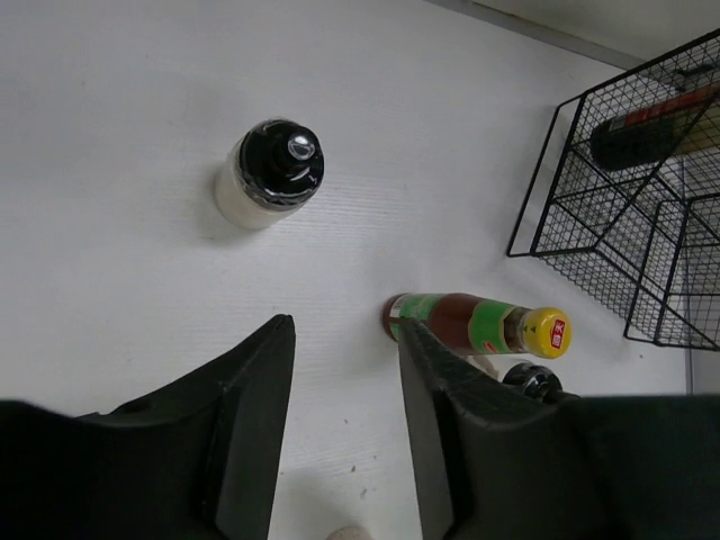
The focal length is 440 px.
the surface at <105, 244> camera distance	33.5 centimetres
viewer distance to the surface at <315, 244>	41.1 centimetres
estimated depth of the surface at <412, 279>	45.6 centimetres
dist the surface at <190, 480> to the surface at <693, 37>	84.1 centimetres
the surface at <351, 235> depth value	42.8 centimetres
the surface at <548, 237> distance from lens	53.4 centimetres
